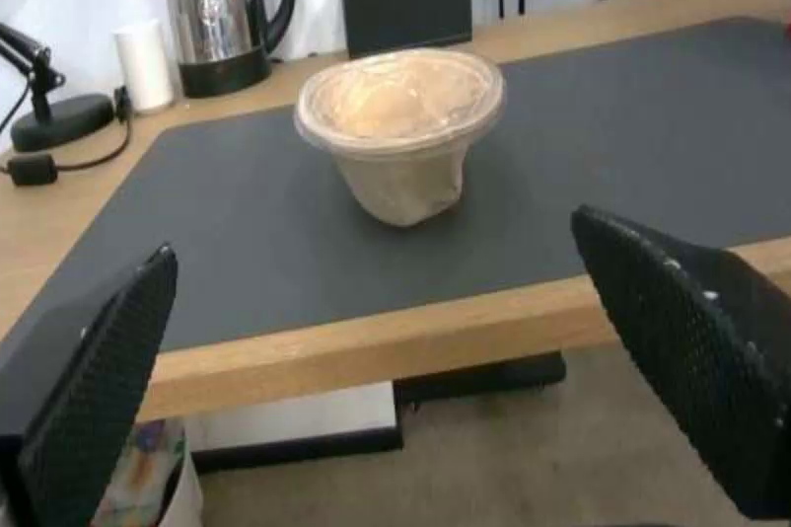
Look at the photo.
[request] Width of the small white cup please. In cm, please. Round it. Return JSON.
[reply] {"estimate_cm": 6}
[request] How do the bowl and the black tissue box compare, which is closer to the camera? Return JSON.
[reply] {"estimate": "bowl"}
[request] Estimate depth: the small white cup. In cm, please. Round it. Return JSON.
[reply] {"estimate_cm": 69}
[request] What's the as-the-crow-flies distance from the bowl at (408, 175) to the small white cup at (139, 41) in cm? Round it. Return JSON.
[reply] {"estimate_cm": 52}
